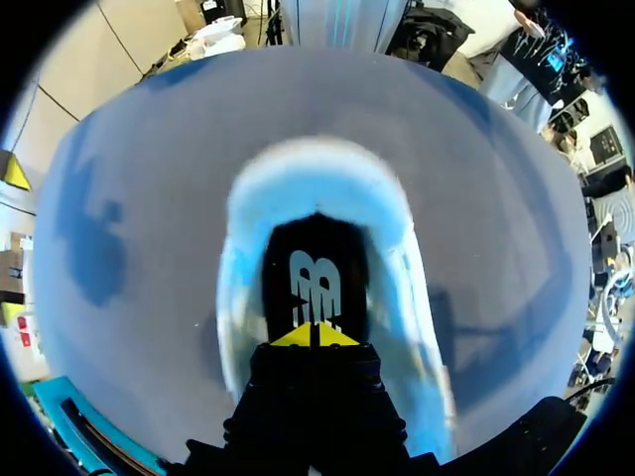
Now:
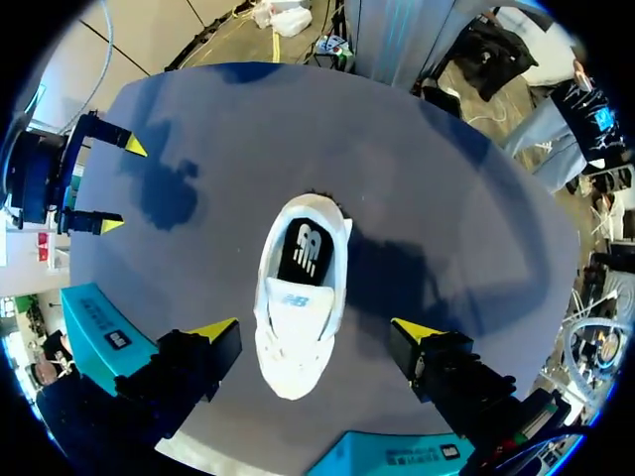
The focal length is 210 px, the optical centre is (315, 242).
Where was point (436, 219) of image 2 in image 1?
[474, 192]
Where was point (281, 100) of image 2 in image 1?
[218, 89]
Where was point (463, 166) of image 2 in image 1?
[472, 121]
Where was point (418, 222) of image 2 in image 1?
[457, 201]
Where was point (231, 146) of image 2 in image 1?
[158, 163]
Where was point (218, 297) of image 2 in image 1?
[192, 396]
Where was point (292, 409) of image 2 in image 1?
out of view
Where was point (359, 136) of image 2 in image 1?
[338, 102]
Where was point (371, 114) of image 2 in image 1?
[345, 77]
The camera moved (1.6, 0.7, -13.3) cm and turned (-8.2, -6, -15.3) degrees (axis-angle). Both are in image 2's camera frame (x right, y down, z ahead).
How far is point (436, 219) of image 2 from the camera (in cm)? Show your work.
In image 1: (474, 192)
Lens distortion: too large to triangulate
Estimated depth ≈ 28.1 cm
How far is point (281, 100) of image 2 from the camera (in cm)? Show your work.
In image 1: (218, 89)
Lens distortion: too large to triangulate
Estimated depth ≈ 29.8 cm
